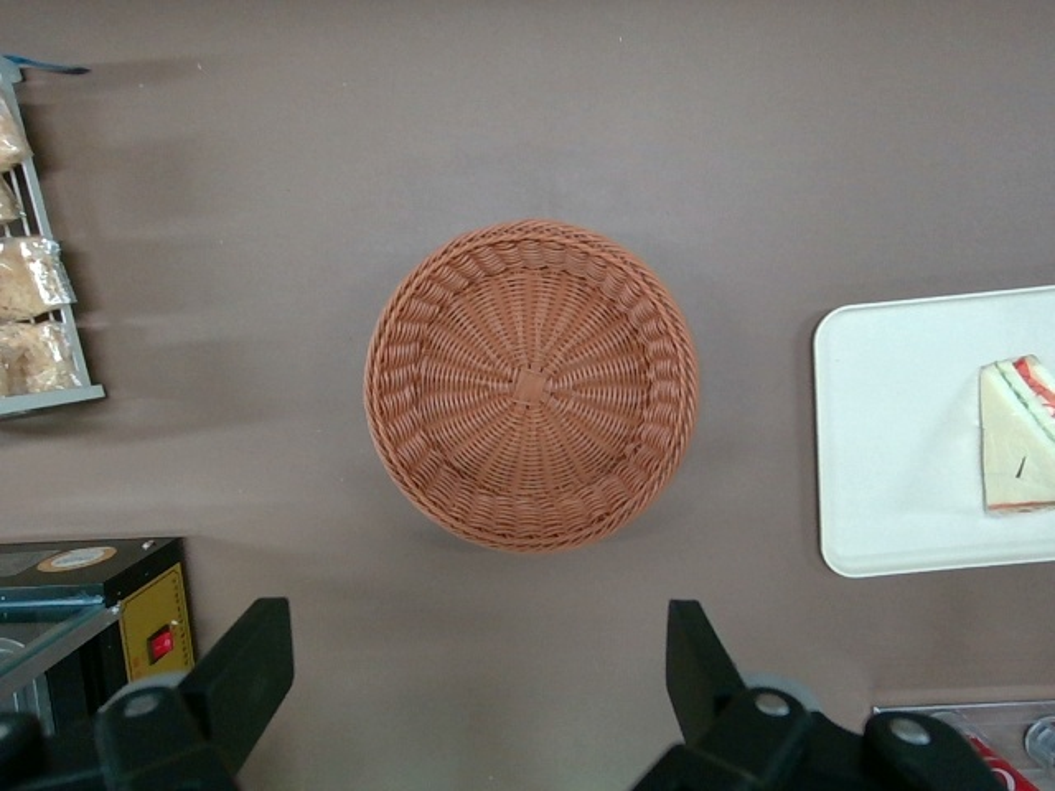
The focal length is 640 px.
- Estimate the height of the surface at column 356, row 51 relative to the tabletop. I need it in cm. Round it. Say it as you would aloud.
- zero centimetres
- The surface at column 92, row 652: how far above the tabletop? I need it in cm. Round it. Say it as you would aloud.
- twelve centimetres
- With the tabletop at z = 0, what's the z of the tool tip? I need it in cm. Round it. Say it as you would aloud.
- forty-six centimetres
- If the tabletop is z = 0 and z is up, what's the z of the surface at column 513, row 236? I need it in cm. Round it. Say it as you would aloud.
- six centimetres
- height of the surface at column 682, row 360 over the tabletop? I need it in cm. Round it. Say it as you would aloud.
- six centimetres
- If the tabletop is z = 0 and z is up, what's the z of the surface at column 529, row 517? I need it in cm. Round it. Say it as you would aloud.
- three centimetres
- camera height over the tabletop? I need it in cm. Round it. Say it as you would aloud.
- sixty-one centimetres
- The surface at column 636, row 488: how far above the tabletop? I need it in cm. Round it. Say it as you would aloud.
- five centimetres
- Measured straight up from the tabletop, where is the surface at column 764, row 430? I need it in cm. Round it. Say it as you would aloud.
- zero centimetres
